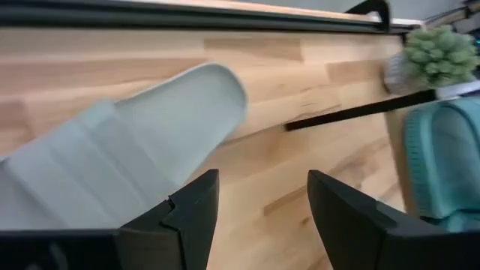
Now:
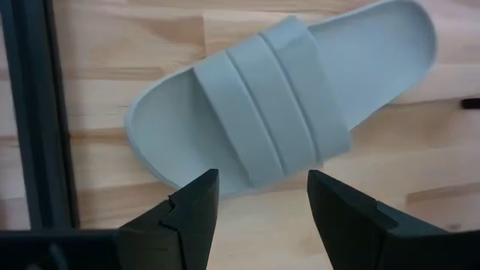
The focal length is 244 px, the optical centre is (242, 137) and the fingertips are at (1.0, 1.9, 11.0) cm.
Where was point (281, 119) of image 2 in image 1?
[107, 186]
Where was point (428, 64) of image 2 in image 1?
[242, 109]
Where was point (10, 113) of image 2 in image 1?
out of view
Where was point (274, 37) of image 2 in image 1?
[87, 118]
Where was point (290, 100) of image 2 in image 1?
[111, 169]
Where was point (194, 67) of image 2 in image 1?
[11, 156]
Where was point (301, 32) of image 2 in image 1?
[110, 111]
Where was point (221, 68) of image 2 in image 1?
[39, 155]
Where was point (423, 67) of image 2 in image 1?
[237, 112]
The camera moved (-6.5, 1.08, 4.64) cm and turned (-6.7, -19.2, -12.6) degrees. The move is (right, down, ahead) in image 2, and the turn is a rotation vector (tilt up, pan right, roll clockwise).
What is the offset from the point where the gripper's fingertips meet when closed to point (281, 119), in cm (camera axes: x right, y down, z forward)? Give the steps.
In image 1: (107, 186)
Lens distortion: small
Without the rotation = (107, 186) rotated by (6.7, 19.2, 12.6) degrees = (197, 135)
Disparity in x = 197 − 281 = -84 px
Pixels from centre = 197 − 242 = -45 px
Depth = (focal length × move right − pixels from centre × move ahead) ÷ disparity = (244 × (-6.5) − (-45) × 4.64) ÷ (-84) = (-1586 − (-208.8)) ÷ (-84) = -1377.2 ÷ (-84) = 16.4 cm
Right of the camera = (x − centre x) × depth ÷ focal length = (281 − 242) × 16.4 ÷ 244 = 2.6 cm
Down from the camera = (y − centre y) × depth ÷ focal length = (119 − 137) × 16.4 ÷ 244 = -1.2 cm
From the fingertips = (right, down, depth) − fingertips = (2.6, -1.2, 16.4) − (1.0, 1.9, 11.0) = (1.6, -3.1, 5.4) cm
Between the fingers? no
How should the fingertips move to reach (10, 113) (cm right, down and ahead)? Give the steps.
In image 1: out of view, so can't triangulate
Depth by eye ≈ 16.7 cm
Right of the camera ≈ -16.1 cm
Down from the camera ≈ -1.7 cm
From the fingertips = (right, down, depth) − fingertips = (-16.1, -1.7, 16.7) − (1.0, 1.9, 11.0) = (-17.1, -3.6, 5.7) cm
Between the fingers? no
